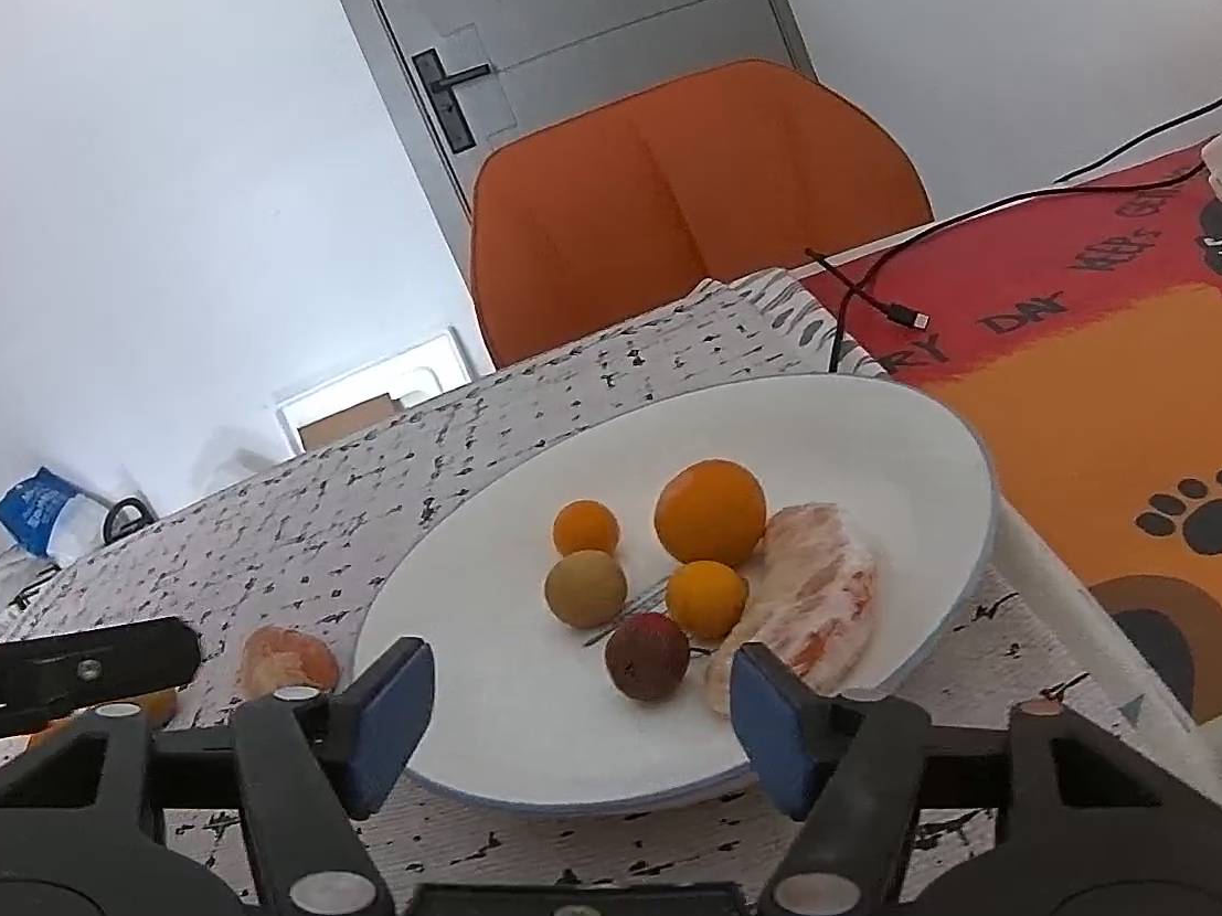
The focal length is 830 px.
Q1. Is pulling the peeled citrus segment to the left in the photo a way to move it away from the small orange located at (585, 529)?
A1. No.

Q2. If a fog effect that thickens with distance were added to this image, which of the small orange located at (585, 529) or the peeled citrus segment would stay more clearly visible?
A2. The peeled citrus segment.

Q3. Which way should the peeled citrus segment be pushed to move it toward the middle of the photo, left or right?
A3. Left.

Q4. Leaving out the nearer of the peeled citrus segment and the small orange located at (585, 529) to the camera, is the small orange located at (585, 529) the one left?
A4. Yes.

